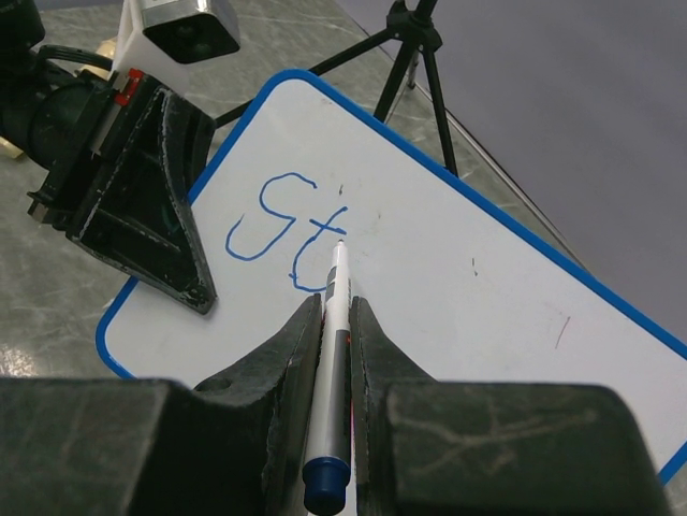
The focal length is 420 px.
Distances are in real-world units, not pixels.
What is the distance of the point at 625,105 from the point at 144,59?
59.5 centimetres

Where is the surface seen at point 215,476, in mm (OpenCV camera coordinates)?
(-16, 26, 48)

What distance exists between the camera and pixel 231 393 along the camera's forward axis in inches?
2.76

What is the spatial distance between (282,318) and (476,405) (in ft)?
0.689

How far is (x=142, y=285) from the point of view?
247 mm

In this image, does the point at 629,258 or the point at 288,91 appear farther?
the point at 629,258

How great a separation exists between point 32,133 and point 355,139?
0.589 ft

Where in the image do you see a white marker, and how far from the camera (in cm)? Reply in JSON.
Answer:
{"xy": [336, 323], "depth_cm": 13.5}

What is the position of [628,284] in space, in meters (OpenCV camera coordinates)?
(0.429, 0.044, 0.647)

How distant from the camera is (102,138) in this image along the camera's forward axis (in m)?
0.219

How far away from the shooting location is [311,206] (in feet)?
0.772

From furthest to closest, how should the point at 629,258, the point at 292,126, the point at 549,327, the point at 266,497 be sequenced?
the point at 629,258 → the point at 292,126 → the point at 549,327 → the point at 266,497

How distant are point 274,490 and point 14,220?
542 millimetres

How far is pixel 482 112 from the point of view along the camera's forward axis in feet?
2.457

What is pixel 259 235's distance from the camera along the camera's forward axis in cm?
23.9

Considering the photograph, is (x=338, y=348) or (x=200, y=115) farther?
(x=200, y=115)

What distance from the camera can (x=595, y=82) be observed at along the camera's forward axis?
0.581 meters

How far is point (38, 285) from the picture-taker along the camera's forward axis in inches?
17.22
